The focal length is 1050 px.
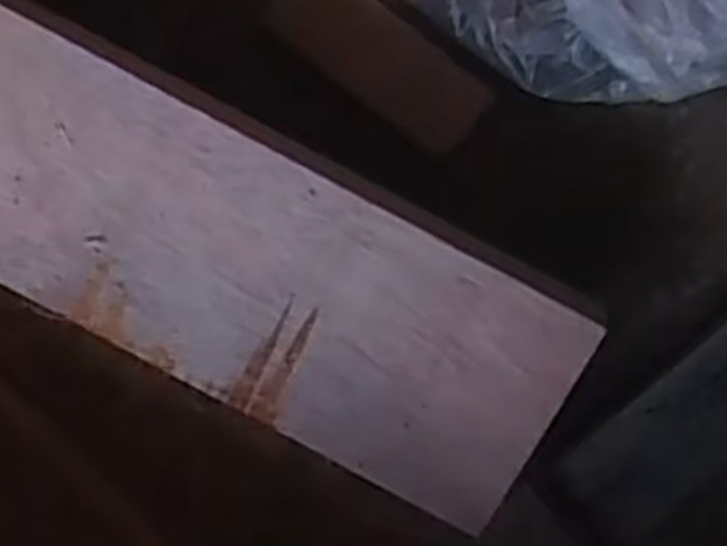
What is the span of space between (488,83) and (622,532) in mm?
154

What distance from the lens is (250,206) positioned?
312 mm

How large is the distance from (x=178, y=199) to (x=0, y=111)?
6.0cm

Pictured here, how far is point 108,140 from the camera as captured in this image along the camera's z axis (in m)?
0.314

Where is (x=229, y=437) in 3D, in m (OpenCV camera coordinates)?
(-0.046, 0.057, 0.364)

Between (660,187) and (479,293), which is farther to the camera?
(660,187)

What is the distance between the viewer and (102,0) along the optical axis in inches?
13.67

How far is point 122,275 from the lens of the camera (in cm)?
32.3

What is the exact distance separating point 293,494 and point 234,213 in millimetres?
106

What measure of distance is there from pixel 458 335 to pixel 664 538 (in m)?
0.103

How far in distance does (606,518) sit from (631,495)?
0.011 metres

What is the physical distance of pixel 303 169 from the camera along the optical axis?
0.308 m

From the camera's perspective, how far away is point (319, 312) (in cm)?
31.8

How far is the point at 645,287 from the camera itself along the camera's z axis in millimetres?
348

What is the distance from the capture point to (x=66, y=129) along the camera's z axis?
1.032ft

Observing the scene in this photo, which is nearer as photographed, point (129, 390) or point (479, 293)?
point (479, 293)

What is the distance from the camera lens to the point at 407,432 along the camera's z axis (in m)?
0.323

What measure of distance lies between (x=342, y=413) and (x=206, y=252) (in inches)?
2.53

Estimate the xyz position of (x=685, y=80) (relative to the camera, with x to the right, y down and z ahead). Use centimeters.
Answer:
(8.4, -5.0, 27.6)

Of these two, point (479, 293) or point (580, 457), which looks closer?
point (479, 293)

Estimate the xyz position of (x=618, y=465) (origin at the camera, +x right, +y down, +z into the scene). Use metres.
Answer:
(0.084, 0.063, 0.344)
